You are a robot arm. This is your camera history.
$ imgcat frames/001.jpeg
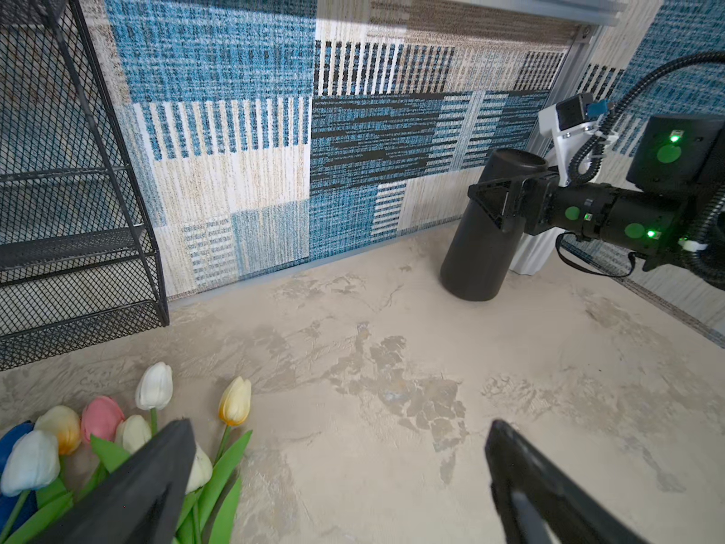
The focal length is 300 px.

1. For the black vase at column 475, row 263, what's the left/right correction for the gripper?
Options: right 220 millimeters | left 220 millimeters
right 220 millimeters
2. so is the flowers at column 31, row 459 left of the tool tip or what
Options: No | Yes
Yes
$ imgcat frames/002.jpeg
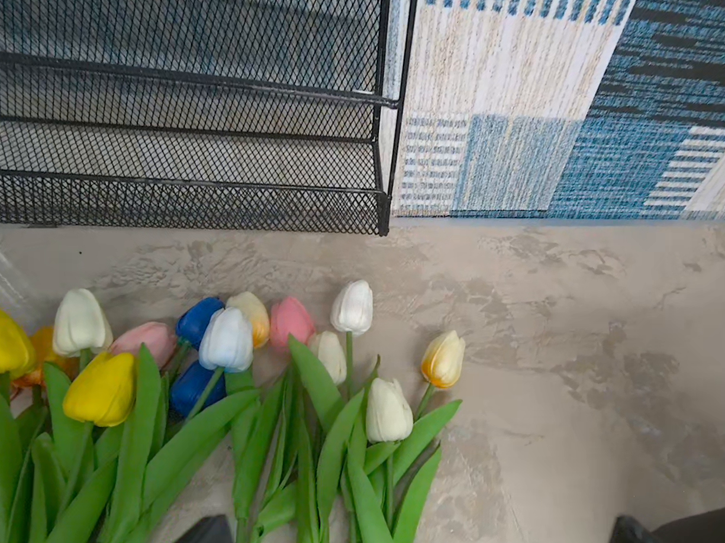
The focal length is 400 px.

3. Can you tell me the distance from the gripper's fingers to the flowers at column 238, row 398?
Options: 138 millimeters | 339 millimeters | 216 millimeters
216 millimeters
